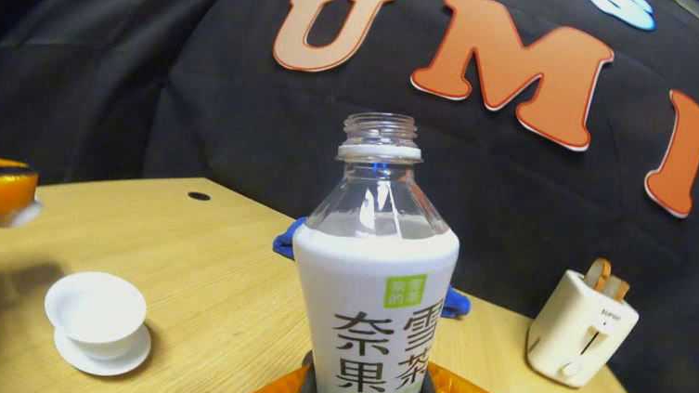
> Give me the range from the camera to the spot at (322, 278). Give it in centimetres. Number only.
8.6
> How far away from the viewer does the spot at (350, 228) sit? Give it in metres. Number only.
0.087
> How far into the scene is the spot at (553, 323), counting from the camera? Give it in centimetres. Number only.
31.3
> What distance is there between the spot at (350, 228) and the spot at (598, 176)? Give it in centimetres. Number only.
54.0
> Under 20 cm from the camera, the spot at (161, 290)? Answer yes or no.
no
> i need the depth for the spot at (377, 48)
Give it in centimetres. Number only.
55.9
